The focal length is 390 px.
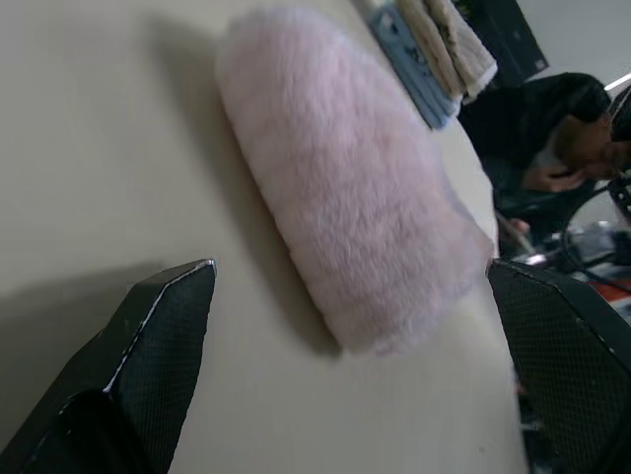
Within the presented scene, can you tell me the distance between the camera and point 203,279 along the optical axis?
0.302 ft

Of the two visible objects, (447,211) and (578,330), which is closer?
(578,330)

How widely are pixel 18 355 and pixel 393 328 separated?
0.325 feet

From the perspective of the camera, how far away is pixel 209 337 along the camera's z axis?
9.6cm

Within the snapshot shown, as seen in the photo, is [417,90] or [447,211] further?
[417,90]

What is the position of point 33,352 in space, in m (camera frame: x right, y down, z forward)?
(-0.050, 0.020, 0.068)

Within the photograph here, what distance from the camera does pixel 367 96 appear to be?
134 mm

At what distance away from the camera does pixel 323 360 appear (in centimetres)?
12.4

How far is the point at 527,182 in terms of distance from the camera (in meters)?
1.02

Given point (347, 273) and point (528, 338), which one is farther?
point (347, 273)

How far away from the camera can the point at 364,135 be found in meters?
0.13

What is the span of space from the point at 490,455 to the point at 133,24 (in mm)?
250

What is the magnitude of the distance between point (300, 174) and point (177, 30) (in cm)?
7.5

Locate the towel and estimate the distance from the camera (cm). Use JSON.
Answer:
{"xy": [345, 197], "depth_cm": 12.1}

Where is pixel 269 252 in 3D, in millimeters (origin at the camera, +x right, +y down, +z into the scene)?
(-15, 4, 124)

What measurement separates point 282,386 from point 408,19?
18.25 inches

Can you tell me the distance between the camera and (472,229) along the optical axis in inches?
6.39

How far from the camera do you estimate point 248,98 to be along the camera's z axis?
0.407ft
